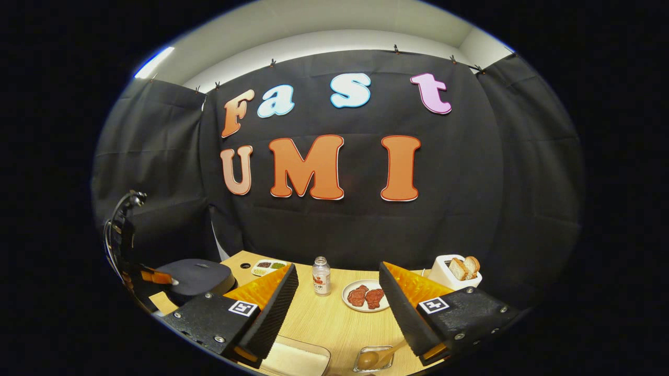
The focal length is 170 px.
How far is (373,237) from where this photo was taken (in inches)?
27.66

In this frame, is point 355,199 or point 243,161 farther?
point 243,161

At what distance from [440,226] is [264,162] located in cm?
90.3

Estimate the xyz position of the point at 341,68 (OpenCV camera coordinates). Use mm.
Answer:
(26, -690, 623)

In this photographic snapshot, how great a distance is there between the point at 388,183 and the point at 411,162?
14.0 centimetres

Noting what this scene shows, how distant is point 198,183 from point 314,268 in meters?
0.937

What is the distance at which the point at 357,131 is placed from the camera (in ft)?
2.159

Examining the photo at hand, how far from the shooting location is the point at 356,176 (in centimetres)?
68.5

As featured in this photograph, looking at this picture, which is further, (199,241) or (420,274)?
(199,241)

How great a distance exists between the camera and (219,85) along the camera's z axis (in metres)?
0.748

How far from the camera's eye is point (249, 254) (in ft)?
2.670

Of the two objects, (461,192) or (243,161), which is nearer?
(461,192)

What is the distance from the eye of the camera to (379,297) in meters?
0.471

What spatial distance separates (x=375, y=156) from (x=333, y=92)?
1.304 feet

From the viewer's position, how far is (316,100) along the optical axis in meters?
0.669

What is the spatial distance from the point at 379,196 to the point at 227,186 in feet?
2.734

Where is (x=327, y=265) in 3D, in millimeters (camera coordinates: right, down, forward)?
(-30, 288, 515)

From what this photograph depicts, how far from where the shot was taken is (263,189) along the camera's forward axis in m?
0.788

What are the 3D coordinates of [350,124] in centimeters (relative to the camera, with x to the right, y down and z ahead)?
(6.2, -31.7, 65.9)

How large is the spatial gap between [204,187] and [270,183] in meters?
0.556

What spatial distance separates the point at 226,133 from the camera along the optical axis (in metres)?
0.779
